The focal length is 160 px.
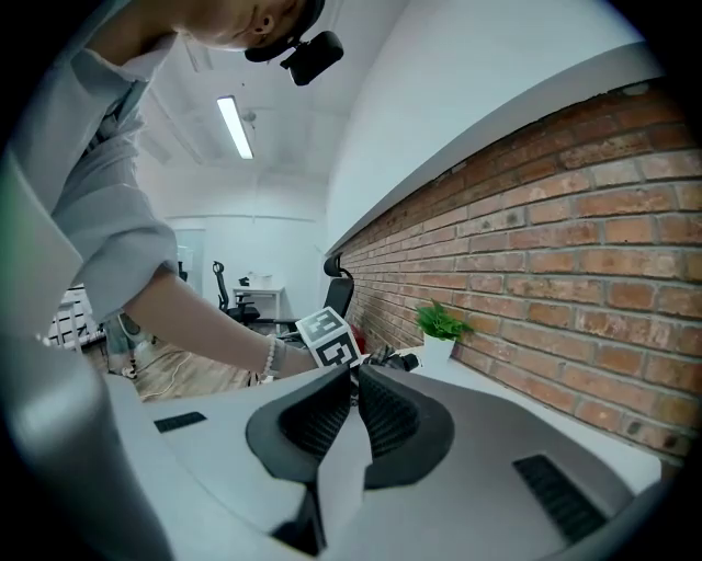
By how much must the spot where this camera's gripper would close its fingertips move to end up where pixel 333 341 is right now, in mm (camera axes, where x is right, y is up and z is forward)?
(-17, -30, 114)

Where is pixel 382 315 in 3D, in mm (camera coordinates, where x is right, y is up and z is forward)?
(206, -229, 1088)

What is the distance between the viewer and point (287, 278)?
3.433 metres

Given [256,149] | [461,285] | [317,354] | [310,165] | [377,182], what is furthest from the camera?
[310,165]

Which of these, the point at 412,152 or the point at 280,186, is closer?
the point at 412,152

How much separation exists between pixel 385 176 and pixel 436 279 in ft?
1.941

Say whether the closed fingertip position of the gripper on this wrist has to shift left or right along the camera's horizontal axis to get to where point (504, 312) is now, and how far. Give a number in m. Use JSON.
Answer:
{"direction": "right", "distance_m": 0.419}

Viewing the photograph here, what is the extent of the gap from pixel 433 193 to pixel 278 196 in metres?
3.513

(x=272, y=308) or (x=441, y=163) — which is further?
(x=272, y=308)

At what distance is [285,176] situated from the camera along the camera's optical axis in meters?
3.153

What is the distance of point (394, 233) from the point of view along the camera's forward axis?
3.187ft

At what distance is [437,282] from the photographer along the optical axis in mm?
619

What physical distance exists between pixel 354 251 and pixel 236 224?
2892 millimetres

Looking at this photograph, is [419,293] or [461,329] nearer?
[461,329]

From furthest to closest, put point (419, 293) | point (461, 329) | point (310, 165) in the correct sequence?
point (310, 165), point (419, 293), point (461, 329)

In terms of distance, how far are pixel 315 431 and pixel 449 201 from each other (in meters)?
0.729

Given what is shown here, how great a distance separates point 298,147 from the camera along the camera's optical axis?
245.8 centimetres

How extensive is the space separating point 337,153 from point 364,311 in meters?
2.659

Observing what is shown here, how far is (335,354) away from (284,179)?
402.0cm

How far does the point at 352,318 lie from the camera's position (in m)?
1.802

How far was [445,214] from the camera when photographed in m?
0.569

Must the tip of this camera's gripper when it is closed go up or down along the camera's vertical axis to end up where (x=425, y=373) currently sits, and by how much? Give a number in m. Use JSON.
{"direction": "down", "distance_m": 0.231}

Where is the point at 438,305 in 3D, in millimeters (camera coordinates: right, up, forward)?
(293, -82, 521)

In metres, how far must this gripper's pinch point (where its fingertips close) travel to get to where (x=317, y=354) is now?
0.118

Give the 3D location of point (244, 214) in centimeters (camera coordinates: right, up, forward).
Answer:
(-228.4, 142.4, 302.2)

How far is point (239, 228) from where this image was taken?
3034 millimetres

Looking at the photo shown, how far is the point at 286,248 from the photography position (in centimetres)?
335.2
